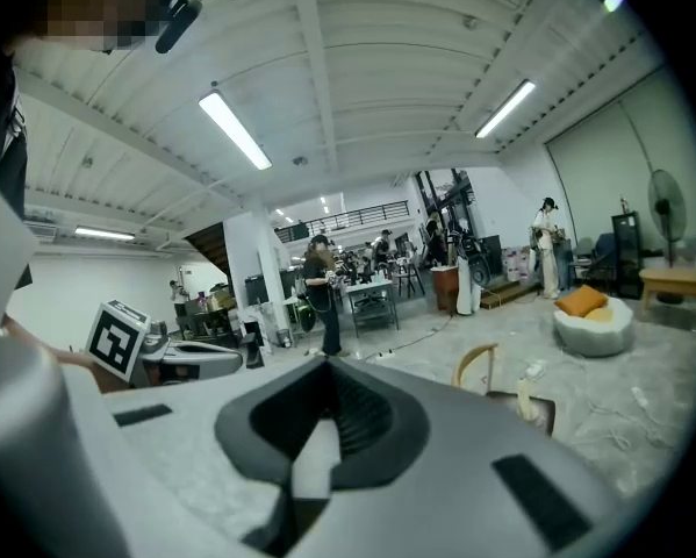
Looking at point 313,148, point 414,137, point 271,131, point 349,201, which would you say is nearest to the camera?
point 271,131

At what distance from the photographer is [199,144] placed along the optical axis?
1281mm

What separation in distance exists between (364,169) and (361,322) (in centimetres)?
282.9

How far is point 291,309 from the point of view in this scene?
3.12 metres

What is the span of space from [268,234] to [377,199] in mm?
3456

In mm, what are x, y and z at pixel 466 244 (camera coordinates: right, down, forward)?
(1821, -507, 2416)

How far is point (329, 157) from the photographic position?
2206mm

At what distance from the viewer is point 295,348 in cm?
263.7

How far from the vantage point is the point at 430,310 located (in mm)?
3063

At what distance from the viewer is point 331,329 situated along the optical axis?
7.040ft

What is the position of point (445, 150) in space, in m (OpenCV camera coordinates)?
(1.894, -2.383, 2.654)

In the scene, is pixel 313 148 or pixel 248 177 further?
pixel 248 177

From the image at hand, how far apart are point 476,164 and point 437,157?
102.2 cm

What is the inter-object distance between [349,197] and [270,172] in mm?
2959

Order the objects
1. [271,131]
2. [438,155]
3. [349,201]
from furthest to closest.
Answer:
[349,201]
[438,155]
[271,131]

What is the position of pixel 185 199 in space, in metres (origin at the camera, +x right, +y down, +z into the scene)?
(-2.578, -1.275, 1.960)

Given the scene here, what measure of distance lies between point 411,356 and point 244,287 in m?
3.30

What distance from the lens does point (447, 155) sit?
281.6 cm

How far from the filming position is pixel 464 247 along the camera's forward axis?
241.6cm

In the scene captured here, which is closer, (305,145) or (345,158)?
(305,145)

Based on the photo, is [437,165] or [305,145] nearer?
[305,145]

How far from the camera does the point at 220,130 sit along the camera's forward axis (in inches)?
49.28

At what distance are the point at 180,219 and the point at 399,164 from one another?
14.797 feet
